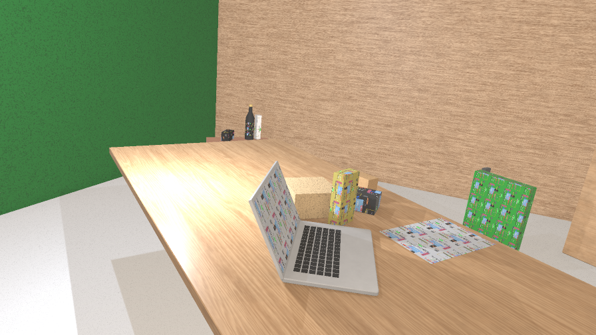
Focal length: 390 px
Operator: Check: the box at (343, 197) nearer than 200 cm to camera?
Robot: yep
Operator: Guess how far the laptop at (312, 243) is from the lens. Give it in cm.
Robot: roughly 108.3 cm
Operator: Could you estimate how far point (277, 182) is from the camera (cm)?
Robot: roughly 110.0 cm
Operator: Can you tell how far point (341, 229) is from the camera (cm)?
Robot: roughly 118.7 cm
Operator: I'd like the distance from the camera to point (207, 262). Give it in cm.
Robot: roughly 96.5 cm
Operator: How far is point (494, 244) from me, looking through this camera (cm)?
Robot: roughly 120.6 cm
